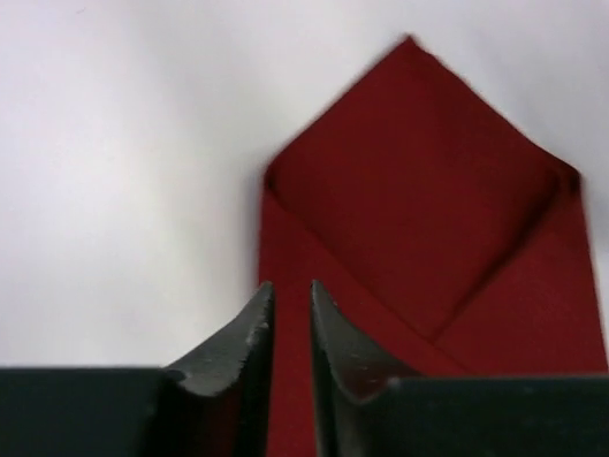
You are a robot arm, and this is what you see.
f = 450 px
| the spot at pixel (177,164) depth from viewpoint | 29.8 cm |
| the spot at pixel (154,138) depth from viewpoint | 29.9 cm |
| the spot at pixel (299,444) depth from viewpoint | 26.9 cm |
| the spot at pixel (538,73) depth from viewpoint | 38.3 cm |
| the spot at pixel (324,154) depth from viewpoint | 31.9 cm |
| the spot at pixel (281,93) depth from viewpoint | 32.7 cm |
